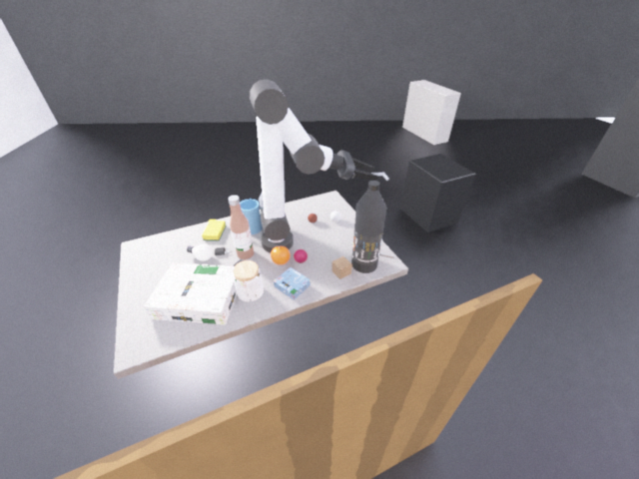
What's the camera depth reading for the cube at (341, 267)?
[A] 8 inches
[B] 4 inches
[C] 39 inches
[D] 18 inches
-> C
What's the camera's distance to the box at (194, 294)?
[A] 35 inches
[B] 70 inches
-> A
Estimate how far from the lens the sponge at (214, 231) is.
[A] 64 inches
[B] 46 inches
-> B
